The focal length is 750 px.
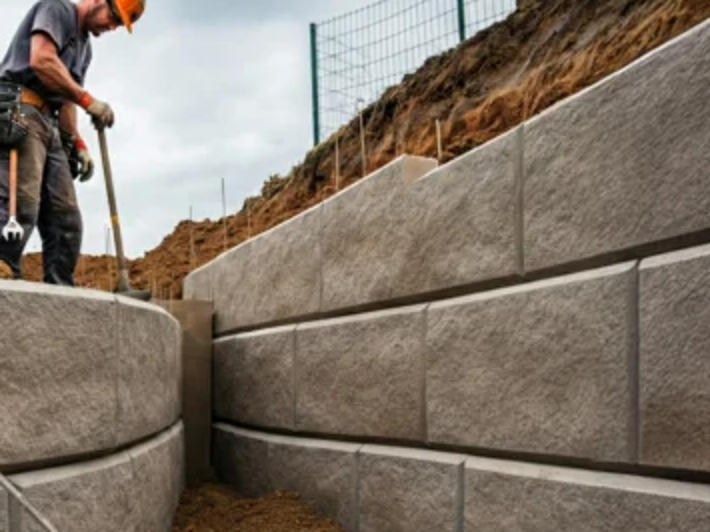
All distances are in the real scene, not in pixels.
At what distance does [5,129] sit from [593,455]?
329 cm

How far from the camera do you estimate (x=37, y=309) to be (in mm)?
2481

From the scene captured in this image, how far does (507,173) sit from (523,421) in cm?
99

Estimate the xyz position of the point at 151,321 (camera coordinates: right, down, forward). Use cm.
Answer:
(-102, 26, 361)

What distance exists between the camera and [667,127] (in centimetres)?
269

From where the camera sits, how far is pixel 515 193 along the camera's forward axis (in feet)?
11.0

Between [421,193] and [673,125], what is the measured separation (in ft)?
4.40

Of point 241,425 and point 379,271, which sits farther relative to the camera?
point 241,425

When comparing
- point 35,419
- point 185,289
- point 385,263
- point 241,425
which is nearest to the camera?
point 35,419

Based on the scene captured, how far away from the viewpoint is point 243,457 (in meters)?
5.01

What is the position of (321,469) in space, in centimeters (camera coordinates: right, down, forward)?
(-22, 113, 423)

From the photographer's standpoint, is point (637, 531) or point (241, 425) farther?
point (241, 425)

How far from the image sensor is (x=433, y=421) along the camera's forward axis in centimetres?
359

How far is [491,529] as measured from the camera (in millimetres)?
3224

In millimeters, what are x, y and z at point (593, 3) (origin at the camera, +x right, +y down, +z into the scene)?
(2053, -2497, 8733)

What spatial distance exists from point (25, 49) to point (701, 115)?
11.2 feet

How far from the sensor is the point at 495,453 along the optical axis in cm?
330

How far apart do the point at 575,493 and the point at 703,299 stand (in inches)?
31.9

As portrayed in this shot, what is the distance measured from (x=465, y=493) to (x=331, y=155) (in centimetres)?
800

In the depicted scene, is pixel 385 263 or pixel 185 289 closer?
pixel 385 263

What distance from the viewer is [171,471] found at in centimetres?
420

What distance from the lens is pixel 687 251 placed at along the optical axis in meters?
2.60

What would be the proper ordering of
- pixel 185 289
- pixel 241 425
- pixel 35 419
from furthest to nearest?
pixel 185 289, pixel 241 425, pixel 35 419
